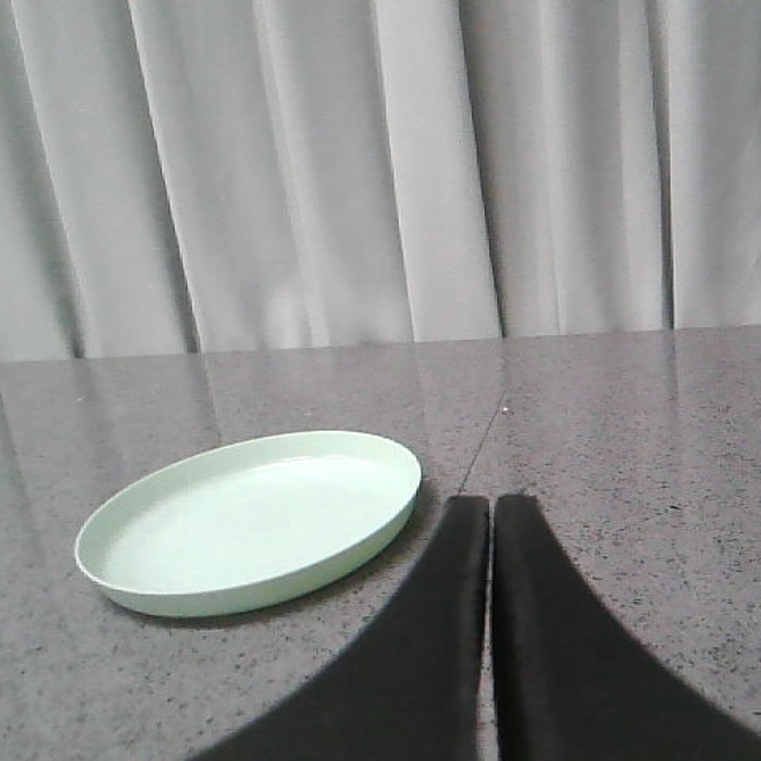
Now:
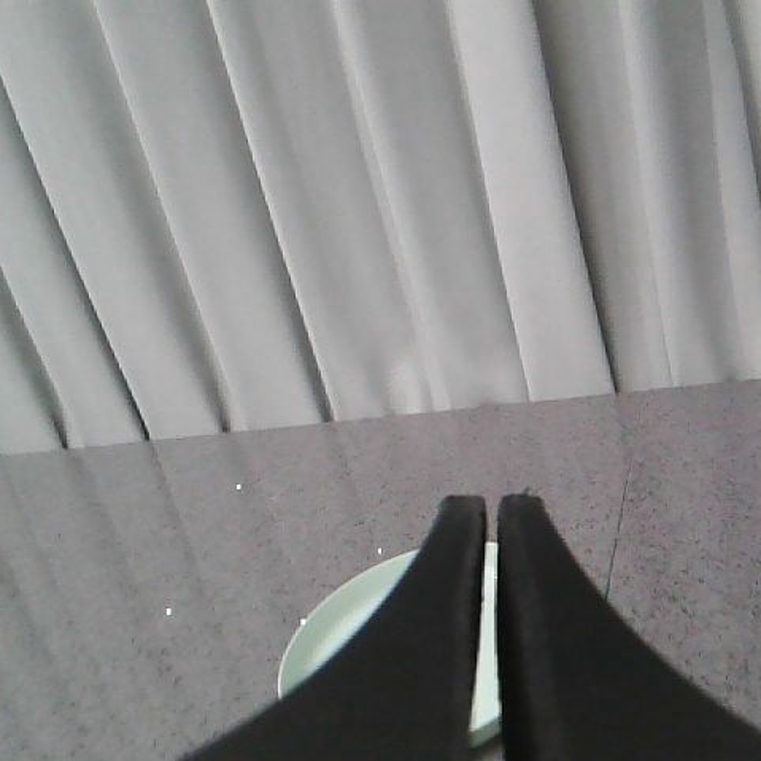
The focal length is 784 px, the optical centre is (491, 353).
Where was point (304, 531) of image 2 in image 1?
[145, 433]
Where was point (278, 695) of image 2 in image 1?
[77, 562]
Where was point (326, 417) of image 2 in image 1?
[192, 347]
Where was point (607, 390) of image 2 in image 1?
[494, 334]
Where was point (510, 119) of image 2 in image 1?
[416, 36]
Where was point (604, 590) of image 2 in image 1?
[463, 478]
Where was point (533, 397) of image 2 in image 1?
[417, 339]
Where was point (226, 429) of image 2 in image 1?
[79, 355]
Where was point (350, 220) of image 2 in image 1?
[239, 133]
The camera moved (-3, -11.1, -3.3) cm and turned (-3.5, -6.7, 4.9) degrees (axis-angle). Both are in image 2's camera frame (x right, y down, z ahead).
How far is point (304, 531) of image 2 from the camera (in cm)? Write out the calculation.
Match in image 1: (145, 433)
Lens distortion: small
With the camera's turn undone = (145, 433) rotated by (3.5, 6.7, -4.9) degrees = (257, 407)
Disparity in y = 407 - 531 = -124 px
Pixels from centre = 407 - 353 = 54 px
Depth = (focal length × move down - pixels from centre × move ahead) / disparity = (784 × (-11.1) - 54 × (-3.3)) / (-124) = (-8702.4 - (-178.2)) / (-124) = -8524.2 / (-124) = 68.7 cm
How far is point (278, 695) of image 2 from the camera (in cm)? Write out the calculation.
Match in image 1: (77, 562)
Lens distortion: small
With the camera's turn undone = (77, 562) rotated by (3.5, 6.7, -4.9) degrees = (209, 531)
Disparity in y = 531 - 695 = -164 px
Pixels from centre = 531 - 353 = 178 px
Depth = (focal length × move down - pixels from centre × move ahead) / disparity = (784 × (-11.1) - 178 × (-3.3)) / (-164) = (-8702.4 - (-587.4)) / (-164) = -8115 / (-164) = 49.5 cm
